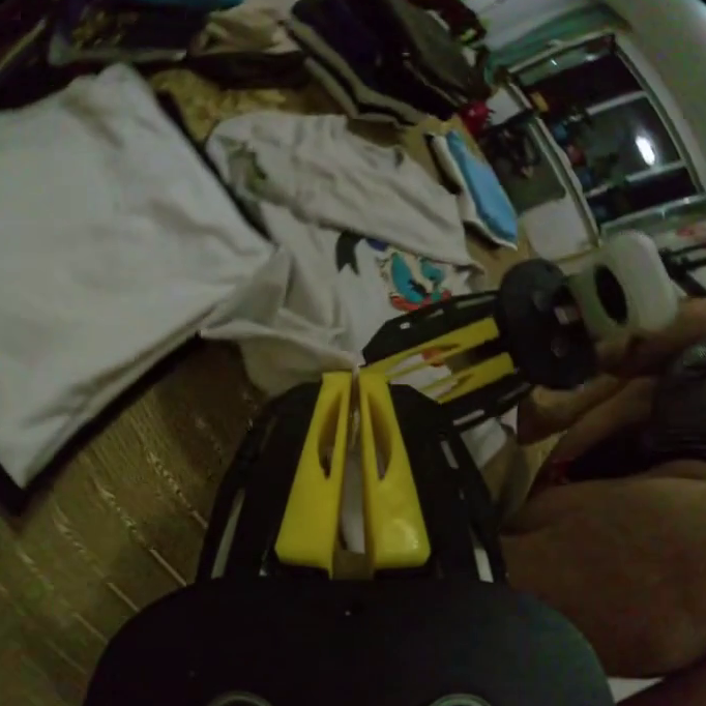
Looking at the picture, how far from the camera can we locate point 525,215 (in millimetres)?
3180

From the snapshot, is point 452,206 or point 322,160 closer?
point 322,160

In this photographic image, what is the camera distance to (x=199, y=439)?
261mm

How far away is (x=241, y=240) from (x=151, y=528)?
29.6 centimetres

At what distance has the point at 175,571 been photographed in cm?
20.9

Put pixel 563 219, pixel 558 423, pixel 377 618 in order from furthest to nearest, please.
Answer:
pixel 563 219, pixel 558 423, pixel 377 618

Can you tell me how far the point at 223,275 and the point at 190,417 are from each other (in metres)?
0.142

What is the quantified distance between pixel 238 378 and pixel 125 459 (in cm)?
14.5

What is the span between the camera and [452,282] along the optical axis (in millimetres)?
629

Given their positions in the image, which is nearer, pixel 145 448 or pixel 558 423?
pixel 145 448

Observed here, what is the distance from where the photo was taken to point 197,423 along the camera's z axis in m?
0.264

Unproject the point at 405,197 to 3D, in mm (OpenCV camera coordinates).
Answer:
(111, -341, 589)

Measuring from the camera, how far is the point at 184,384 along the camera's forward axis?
267 mm

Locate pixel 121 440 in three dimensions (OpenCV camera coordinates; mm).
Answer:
(-222, 75, 217)

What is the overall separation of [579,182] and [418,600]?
4242 mm

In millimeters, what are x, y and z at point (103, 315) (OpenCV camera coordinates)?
(-203, -38, 187)

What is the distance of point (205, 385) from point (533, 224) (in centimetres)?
415.3

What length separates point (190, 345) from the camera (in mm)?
278

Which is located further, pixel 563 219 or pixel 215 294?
pixel 563 219

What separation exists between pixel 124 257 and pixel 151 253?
0.025 meters

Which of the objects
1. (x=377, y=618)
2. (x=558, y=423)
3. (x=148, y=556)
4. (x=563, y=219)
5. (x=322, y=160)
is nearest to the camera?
(x=377, y=618)

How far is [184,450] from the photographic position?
9.85 inches

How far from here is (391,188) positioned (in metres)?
0.567
